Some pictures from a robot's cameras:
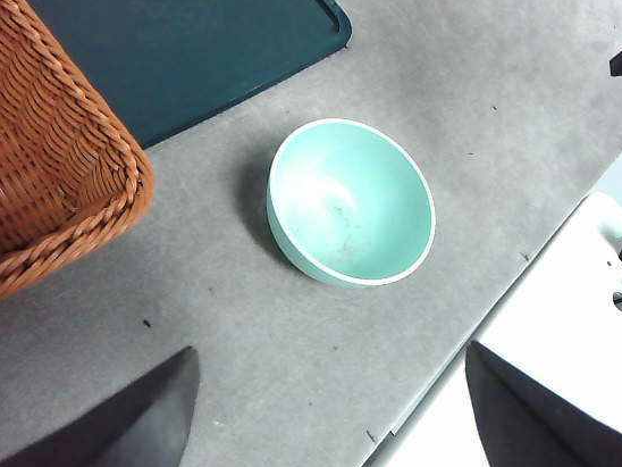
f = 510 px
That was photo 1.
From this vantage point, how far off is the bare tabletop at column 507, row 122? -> 51.4 cm
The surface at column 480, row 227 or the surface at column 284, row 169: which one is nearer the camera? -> The surface at column 284, row 169
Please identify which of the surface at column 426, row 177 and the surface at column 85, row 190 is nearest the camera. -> The surface at column 85, row 190
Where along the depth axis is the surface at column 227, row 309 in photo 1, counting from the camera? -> 33.4 cm
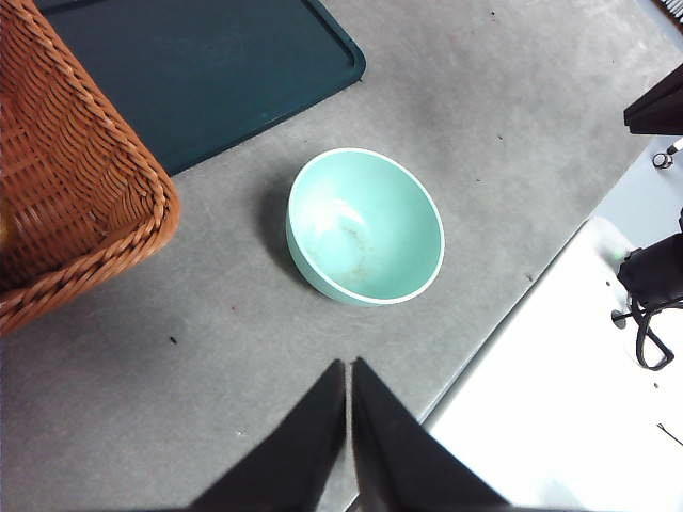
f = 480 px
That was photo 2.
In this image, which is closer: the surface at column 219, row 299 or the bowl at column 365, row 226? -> The surface at column 219, row 299
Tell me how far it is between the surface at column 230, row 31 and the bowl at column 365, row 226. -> 20.7 cm
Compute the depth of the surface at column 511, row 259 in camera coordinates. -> 45.7 cm
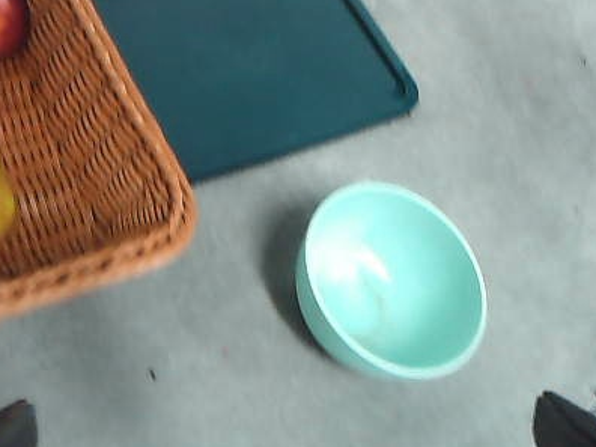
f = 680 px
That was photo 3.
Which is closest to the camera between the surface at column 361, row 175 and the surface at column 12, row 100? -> The surface at column 12, row 100
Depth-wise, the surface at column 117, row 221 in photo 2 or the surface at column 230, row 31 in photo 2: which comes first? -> The surface at column 117, row 221 in photo 2
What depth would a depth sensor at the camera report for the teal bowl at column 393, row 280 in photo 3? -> 45.9 cm
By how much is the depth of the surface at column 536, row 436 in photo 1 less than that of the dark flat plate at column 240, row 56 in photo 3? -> 41.4 cm
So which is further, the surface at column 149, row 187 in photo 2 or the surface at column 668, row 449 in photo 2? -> The surface at column 668, row 449 in photo 2
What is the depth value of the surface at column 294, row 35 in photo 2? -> 45.2 cm
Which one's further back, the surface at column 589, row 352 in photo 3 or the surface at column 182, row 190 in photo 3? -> The surface at column 589, row 352 in photo 3
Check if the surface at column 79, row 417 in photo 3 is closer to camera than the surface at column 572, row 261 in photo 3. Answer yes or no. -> Yes
